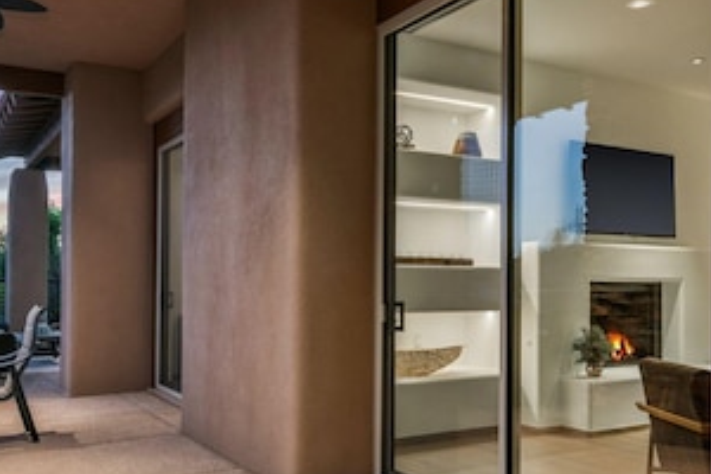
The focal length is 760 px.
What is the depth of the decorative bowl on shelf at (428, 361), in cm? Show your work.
Edge pixels: (395, 362), (459, 357)
Physical span: about 35.8 cm
Span in the image = sqrt((459 - 395)^2 + (362 - 357)^2) = 64 px
Distance from the camera = focal length * physical span / span in the image = 760 * 35.8 / 64 = 425.1 cm
